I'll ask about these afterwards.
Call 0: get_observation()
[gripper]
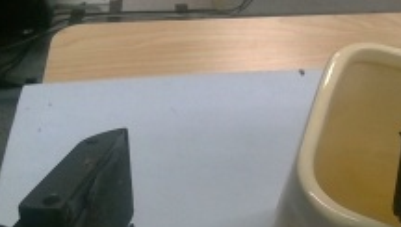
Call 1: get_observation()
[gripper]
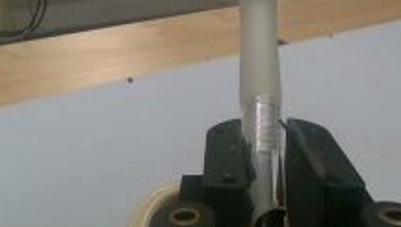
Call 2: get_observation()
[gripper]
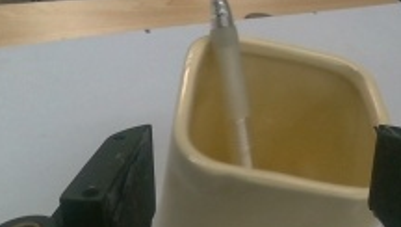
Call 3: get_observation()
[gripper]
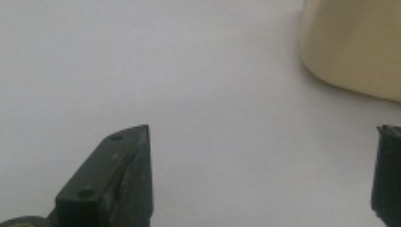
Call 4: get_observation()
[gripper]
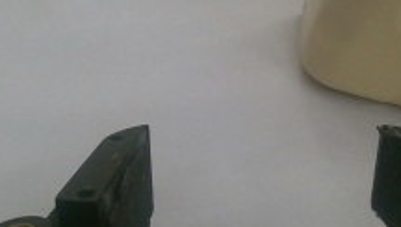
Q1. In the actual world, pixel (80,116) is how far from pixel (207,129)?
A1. 5.6 centimetres

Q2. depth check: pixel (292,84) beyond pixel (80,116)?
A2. Yes

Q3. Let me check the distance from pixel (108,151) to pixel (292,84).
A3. 14.4 centimetres

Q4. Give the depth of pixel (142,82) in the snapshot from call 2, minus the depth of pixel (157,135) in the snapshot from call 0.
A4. 6.3 centimetres

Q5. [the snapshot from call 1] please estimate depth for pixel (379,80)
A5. 35.1 centimetres

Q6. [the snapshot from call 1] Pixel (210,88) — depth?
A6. 32.2 centimetres

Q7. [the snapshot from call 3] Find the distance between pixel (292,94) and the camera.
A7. 20.3 centimetres

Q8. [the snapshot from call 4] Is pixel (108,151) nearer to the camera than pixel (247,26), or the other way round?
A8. Pixel (108,151)

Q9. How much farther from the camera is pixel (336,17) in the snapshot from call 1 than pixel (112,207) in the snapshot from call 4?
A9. 38.6 centimetres

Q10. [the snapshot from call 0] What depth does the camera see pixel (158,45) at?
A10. 36.0 centimetres

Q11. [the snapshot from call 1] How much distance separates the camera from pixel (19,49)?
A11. 36.7 centimetres

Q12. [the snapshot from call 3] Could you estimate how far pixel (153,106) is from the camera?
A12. 18.6 centimetres

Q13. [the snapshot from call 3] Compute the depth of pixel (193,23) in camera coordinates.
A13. 23.0 centimetres

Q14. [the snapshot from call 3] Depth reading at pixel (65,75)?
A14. 19.1 centimetres

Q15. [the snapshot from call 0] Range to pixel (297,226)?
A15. 11.0 centimetres

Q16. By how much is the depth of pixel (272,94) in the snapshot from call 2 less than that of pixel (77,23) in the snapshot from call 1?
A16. 133.1 centimetres

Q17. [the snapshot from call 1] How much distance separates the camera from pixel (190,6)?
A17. 168.6 centimetres

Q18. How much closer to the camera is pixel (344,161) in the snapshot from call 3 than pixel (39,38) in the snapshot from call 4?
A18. 2.8 centimetres

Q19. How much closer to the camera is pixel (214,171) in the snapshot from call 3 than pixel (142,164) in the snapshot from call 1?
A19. 9.6 centimetres

